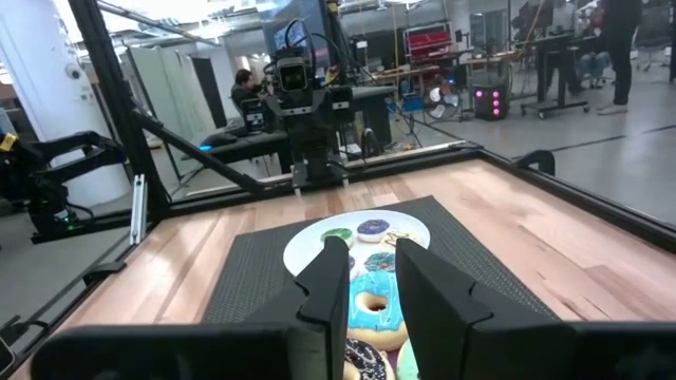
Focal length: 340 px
**Question:** How far is the donut at (376,326) from where the picture was taken?
Options: 6.3 cm | 29.4 cm | 17.6 cm | 10.6 cm
**Answer:** 29.4 cm

**Question:** left or right to line up w/ the donut at (376,326)?
Options: left | right
**Answer:** right

**Question:** What vertical correction in the tool frame aligns the tool tip with the donut at (376,326)?
Options: 15.5 cm down | 15.5 cm up
**Answer:** 15.5 cm down

